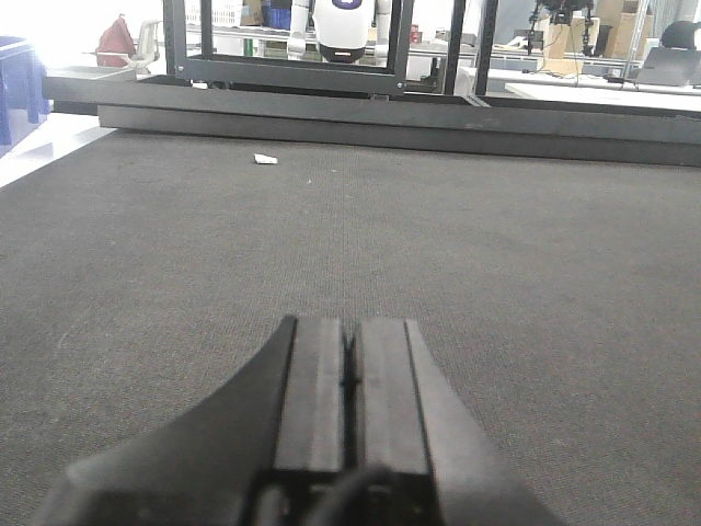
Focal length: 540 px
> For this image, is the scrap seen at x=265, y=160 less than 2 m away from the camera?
yes
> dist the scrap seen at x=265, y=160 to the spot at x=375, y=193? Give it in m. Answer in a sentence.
I'd say 0.188 m.
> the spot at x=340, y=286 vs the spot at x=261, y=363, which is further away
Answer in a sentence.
The spot at x=340, y=286 lies farther out.
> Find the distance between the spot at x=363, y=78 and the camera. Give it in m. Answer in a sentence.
It's about 1.523 m away.
